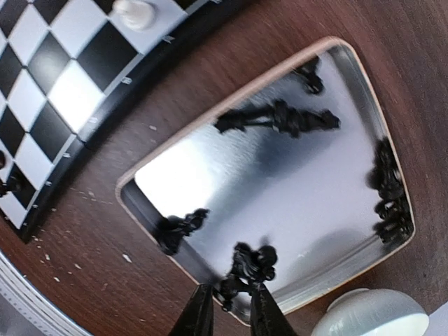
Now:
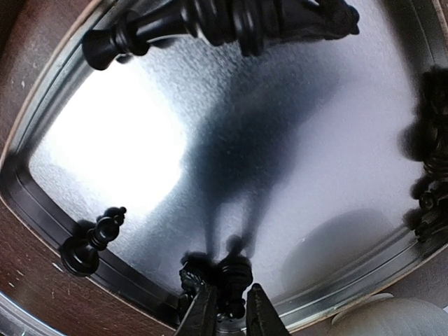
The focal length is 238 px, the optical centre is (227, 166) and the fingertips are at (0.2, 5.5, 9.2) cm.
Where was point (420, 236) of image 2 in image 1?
[383, 238]
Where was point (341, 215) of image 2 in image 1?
[333, 229]
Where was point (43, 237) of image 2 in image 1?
[146, 227]
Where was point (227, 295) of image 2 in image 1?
[263, 268]
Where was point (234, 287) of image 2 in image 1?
[267, 264]
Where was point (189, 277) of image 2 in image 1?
[240, 256]
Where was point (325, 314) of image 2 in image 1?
[323, 293]
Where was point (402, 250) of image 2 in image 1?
[373, 250]
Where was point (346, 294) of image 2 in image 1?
[337, 279]
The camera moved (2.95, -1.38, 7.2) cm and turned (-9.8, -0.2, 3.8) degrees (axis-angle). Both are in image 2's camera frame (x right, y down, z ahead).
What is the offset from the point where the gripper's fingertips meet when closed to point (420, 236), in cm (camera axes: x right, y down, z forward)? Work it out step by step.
Match in image 1: (383, 238)
Lens distortion: noticeable, but triangulation still works here
Corrected for the turn = (383, 238) rotated by (9.8, 0.2, -3.8) degrees = (382, 185)
Disparity in y = 185 - 236 = -51 px
Pixels from centre = 185 - 166 = 19 px
Depth = (focal length * move down - pixels from centre * move ahead) / disparity = (238 * (-1.38) - 19 * 7.2) / (-51) = (-328.44 - 136.8) / (-51) = -465.24 / (-51) = 9.1 cm
Right of the camera ~ 10.0 cm
Down from the camera ~ 3.6 cm
From the fingertips = (right, down, depth) - fingertips = (10.0, 3.6, 9.1) - (0.2, 5.5, 9.2) = (9.8, -1.9, -0.1) cm
Between the fingers? no
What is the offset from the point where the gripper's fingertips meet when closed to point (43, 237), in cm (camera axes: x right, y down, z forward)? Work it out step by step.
Match in image 1: (146, 227)
Lens distortion: too large to triangulate
Depth by eye ~ 8.0 cm
Right of the camera ~ -8.1 cm
Down from the camera ~ 3.2 cm
From the fingertips = (right, down, depth) - fingertips = (-8.1, 3.2, 8.0) - (0.2, 5.5, 9.2) = (-8.3, -2.3, -1.2) cm
Between the fingers? no
